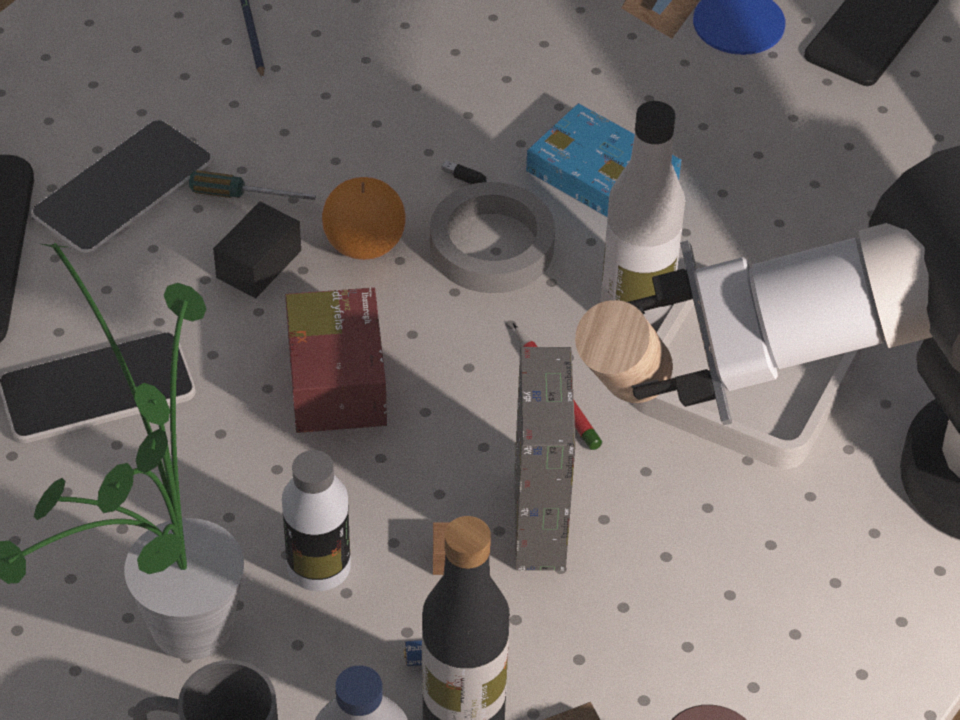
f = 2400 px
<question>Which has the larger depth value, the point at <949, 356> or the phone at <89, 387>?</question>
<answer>Ranking the point at <949, 356> and the phone at <89, 387> by depth, the farther comes out as the phone at <89, 387>.</answer>
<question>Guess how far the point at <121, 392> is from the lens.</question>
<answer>Relative to the camera, the point at <121, 392> sits at a depth of 193 centimetres.</answer>
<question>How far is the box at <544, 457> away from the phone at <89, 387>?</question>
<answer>The straight-line distance between the box at <544, 457> and the phone at <89, 387> is 42 centimetres.</answer>
